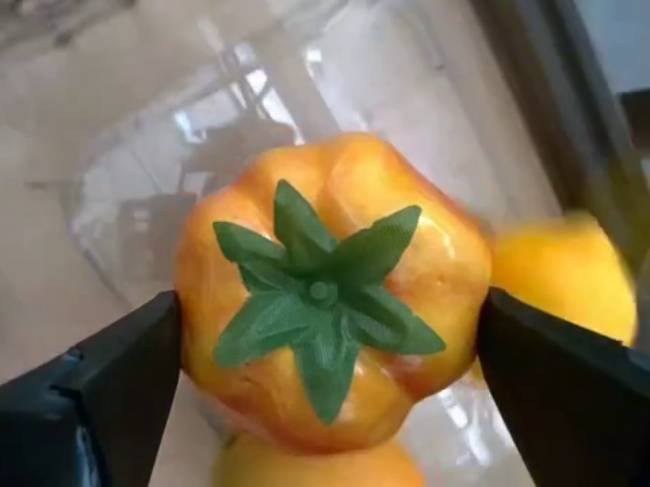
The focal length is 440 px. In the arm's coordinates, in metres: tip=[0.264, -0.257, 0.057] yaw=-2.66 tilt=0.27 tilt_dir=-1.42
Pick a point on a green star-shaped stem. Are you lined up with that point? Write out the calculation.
Green star-shaped stem: at (332, 314)
Where the gripper would land: (327, 318)
Offset right in the image ≈ -0.002 m
Offset up in the image ≈ 0.005 m
Image right, in the arm's axes = (cos(yaw), sin(yaw)) = (cos(-2.66), sin(-2.66)) = (-0.886, -0.463)
Image up, in the arm's axes = (-sin(yaw), cos(yaw)) = (0.463, -0.886)
Move = offset right × image right + offset up × image up = -0.002 × (-0.886, -0.463) + 0.005 × (0.463, -0.886) = (0.004, -0.004) m
New position = tip + move = (0.264, -0.257) + (0.004, -0.004) = (0.268, -0.261) m
Length of the move = √(0.004² + (-0.004)²) = 0.006 m
Lined up (within 0.02 m)? 0.006 < 0.02, so yes
